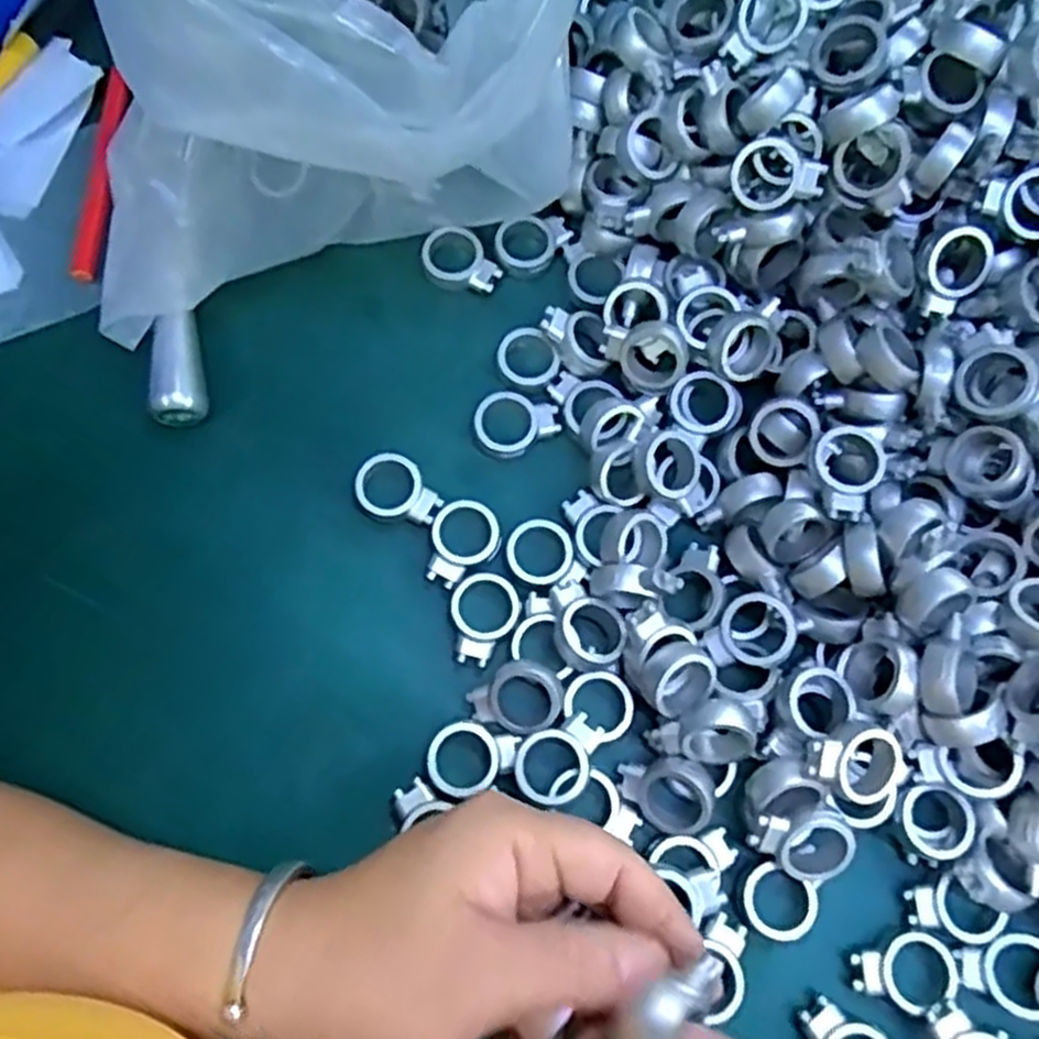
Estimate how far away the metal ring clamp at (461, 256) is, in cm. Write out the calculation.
Edges: (423, 270), (502, 270)
Physical size ≈ 3.3 cm
Size in the image = 502 - 423 = 79 px
Focal length ≈ 840 px
Depth = focal length × physical size / size in the image = 840 × 3.3 / 79 = 35.1 cm
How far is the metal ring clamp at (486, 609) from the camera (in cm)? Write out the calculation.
Edges: (483, 572), (483, 668)
Physical size ≈ 3.6 cm
Size in the image = 668 - 572 = 96 px
Depth = focal length × physical size / size in the image = 840 × 3.6 / 96 = 31.5 cm
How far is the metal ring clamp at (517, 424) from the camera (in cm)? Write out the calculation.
Edges: (472, 427), (562, 427)
Physical size ≈ 3.6 cm
Size in the image = 562 - 472 = 90 px
Depth = focal length × physical size / size in the image = 840 × 3.6 / 90 = 33.6 cm
